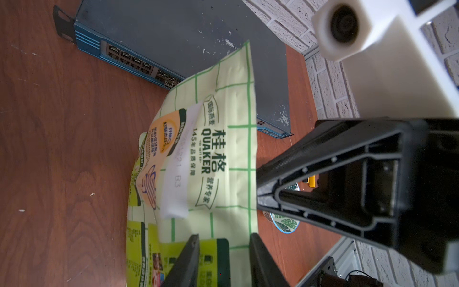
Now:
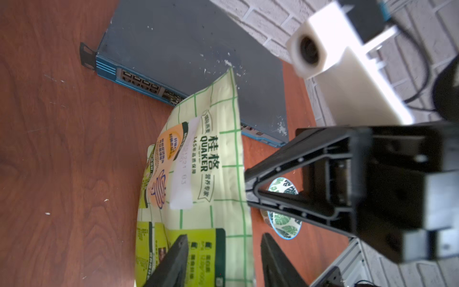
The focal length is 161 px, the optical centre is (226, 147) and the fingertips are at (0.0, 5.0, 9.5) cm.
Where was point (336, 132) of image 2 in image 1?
[383, 127]
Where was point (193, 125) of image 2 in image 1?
[192, 114]
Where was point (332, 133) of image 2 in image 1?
[377, 127]
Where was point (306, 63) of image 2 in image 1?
[336, 42]
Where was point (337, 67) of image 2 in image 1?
[376, 45]
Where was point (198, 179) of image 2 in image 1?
[197, 182]
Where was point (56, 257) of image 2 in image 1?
[34, 259]
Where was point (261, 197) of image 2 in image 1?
[282, 202]
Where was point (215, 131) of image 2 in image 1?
[221, 124]
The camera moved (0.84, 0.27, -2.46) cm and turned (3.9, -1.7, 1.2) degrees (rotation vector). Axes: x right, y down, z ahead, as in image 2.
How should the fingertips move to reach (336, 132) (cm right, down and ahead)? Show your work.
Same point in image 1: (383, 127)
Lens distortion: small
With the camera's turn undone = (383, 127) rotated by (-3.9, 1.7, -1.2) degrees = (391, 134)
Parallax in x = 391 − 336 = 55 px
Pixels from centre = 391 − 226 = 165 px
Depth = (focal length × move right − pixels from centre × move ahead) ÷ parallax = (161 × 0.84 − 165 × (-2.46)) ÷ 55 = (135.24 − (-405.9)) ÷ 55 = 541.14 ÷ 55 = 9.8 cm
Right of the camera = (x − centre x) × depth ÷ focal length = (336 − 226) × 9.8 ÷ 161 = 6.7 cm
Down from the camera = (y − centre y) × depth ÷ focal length = (132 − 147) × 9.8 ÷ 161 = -0.9 cm
From the fingertips = (right, down, depth) − fingertips = (6.7, -0.9, 9.8) − (0.0, 5.0, 9.5) = (6.7, -5.9, 0.3) cm
If I closed now, would that point be between the fingertips? no
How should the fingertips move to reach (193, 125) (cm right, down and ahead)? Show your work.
Same point in image 1: (192, 114)
Lens distortion: small
With the camera's turn undone = (192, 114) rotated by (-3.9, 1.7, -1.2) degrees = (197, 126)
Parallax in x = 197 − 193 = 4 px, too small to triangulate
Estimated depth ≈ 13.7 cm
Right of the camera ≈ -2.8 cm
Down from the camera ≈ -1.7 cm
From the fingertips = (right, down, depth) − fingertips = (-2.8, -1.7, 13.7) − (0.0, 5.0, 9.5) = (-2.8, -6.7, 4.2) cm
If I closed now, would that point be between the fingertips? no
